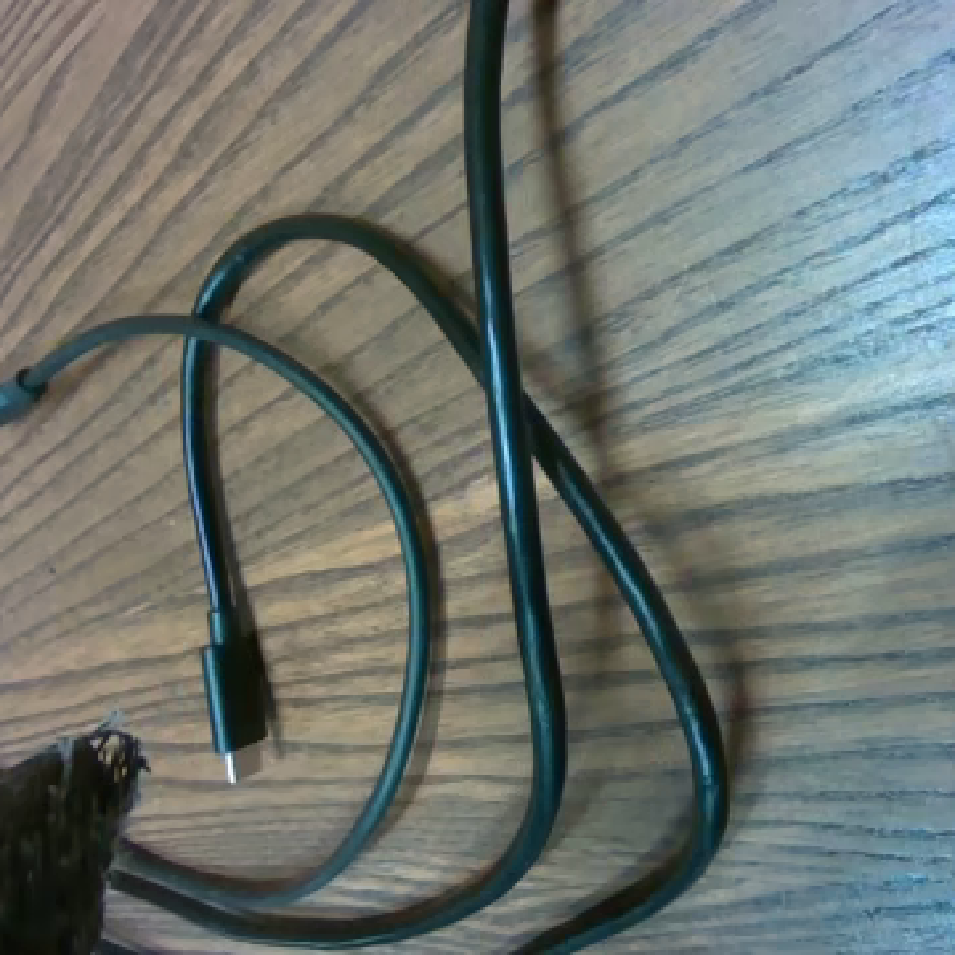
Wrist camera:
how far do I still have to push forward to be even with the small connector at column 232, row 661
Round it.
0.08 metres.

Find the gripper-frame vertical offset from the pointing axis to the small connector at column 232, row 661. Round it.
0.04 metres down.

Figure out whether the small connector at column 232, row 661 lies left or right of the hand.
Left.

